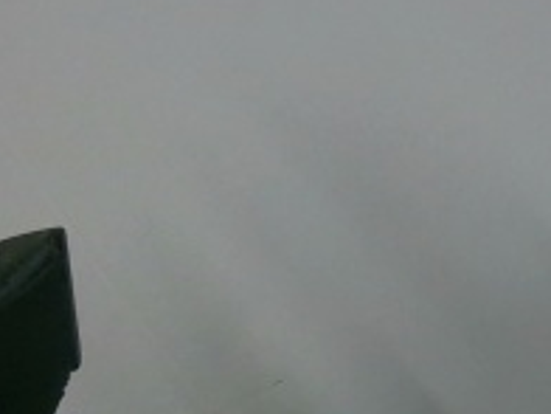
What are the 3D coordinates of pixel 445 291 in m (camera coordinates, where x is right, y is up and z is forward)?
(0.043, -0.021, 0.151)

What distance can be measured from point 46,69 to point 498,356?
0.160 metres

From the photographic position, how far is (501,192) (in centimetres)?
16.3

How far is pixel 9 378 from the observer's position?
0.074 metres

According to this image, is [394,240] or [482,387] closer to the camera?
[482,387]

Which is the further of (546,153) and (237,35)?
(237,35)

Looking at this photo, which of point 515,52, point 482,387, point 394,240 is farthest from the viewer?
point 515,52

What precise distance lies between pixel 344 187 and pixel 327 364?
0.050 metres

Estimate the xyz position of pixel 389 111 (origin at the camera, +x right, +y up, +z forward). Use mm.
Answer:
(34, 28, 180)

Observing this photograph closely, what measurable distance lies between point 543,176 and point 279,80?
0.083 metres

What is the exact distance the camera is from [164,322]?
15.4 cm

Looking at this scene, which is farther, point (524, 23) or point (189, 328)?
point (524, 23)

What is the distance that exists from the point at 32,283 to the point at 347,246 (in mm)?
94

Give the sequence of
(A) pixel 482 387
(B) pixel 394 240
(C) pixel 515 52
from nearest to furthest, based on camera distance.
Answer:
(A) pixel 482 387, (B) pixel 394 240, (C) pixel 515 52

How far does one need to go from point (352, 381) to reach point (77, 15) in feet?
0.502

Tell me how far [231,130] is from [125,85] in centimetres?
3.9

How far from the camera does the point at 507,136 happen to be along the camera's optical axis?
0.564ft

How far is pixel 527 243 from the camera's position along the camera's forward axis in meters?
0.155

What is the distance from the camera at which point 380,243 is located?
15.9 centimetres

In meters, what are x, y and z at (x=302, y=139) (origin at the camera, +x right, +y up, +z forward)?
(0.008, 0.020, 0.178)

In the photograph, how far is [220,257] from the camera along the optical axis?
0.531 ft

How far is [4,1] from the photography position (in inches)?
8.69

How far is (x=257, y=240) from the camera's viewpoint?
0.535 feet
